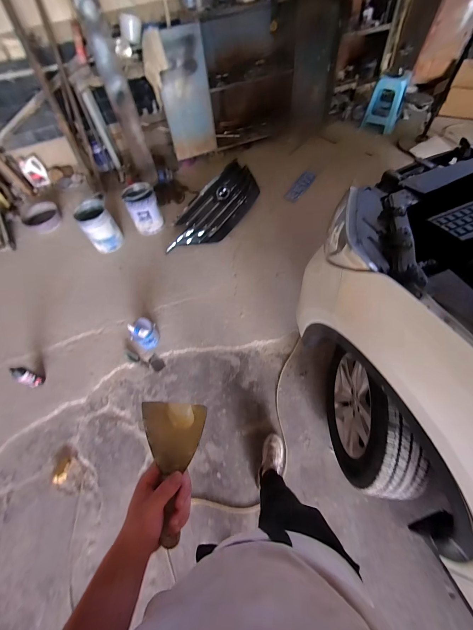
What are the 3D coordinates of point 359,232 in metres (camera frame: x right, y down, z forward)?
(0.430, -0.287, 0.899)

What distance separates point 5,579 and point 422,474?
6.309 ft

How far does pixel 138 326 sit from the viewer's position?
5.663ft

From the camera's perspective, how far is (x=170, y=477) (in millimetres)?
352

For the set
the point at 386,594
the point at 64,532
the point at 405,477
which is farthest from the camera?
the point at 64,532

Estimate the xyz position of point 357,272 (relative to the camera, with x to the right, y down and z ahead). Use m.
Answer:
(0.397, -0.139, 0.849)

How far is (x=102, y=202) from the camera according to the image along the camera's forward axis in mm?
2205

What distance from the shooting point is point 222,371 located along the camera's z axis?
67.18 inches

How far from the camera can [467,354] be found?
61.2 centimetres

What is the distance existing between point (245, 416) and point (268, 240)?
1469 millimetres

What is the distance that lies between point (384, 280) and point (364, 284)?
68mm

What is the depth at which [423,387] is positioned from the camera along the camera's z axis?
0.693m

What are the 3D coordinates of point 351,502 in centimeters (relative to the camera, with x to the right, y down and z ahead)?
(57.4, 93.6, 128.6)

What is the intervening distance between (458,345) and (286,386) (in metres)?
1.080

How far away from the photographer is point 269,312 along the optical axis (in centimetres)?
189.9

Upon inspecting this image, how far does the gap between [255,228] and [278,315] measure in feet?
3.151

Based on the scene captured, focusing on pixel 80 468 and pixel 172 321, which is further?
pixel 172 321

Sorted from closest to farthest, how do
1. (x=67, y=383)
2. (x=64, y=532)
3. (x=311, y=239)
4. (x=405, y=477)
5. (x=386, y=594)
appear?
1. (x=405, y=477)
2. (x=386, y=594)
3. (x=64, y=532)
4. (x=67, y=383)
5. (x=311, y=239)

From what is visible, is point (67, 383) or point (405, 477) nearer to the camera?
point (405, 477)

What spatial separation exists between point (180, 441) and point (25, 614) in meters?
1.706

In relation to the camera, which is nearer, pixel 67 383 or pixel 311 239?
pixel 67 383

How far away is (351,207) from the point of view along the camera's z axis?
1.005m

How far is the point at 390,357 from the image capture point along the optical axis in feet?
2.489
